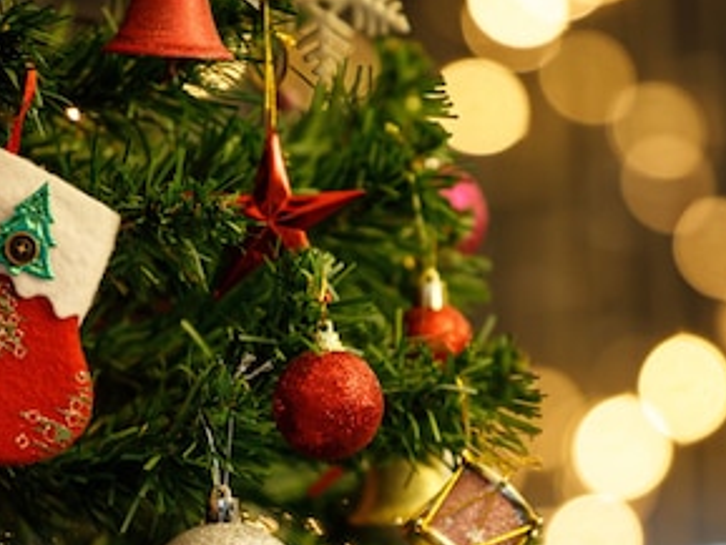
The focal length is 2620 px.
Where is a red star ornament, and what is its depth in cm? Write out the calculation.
Position in the image: (277, 214)
Edge pixels: (222, 295), (287, 164)
Span in pixels = sqrt((287 - 222)^2 + (295 - 164)^2) = 146 px
Actual span ≈ 5.4 cm
Distance from the camera = focal length * actual span / span in pixels = 2620 * 5.4 / 146 = 96.9 cm
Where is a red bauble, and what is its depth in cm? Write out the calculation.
Position in the image: (327, 405)
Edge pixels: (325, 352), (332, 460)
Span in pixels = sqrt((332 - 325)^2 + (460 - 352)^2) = 108 px
Actual span ≈ 3.8 cm
Distance from the camera = focal length * actual span / span in pixels = 2620 * 3.8 / 108 = 92.2 cm
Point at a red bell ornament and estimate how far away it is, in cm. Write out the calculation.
Position in the image: (169, 21)
Edge pixels: (126, 16), (222, 38)
Span in pixels = sqrt((222 - 126)^2 + (38 - 16)^2) = 98 px
Actual span ≈ 3.5 cm
Distance from the camera = focal length * actual span / span in pixels = 2620 * 3.5 / 98 = 93.6 cm
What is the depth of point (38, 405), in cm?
91.6
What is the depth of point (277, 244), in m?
0.979
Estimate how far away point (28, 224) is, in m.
0.904
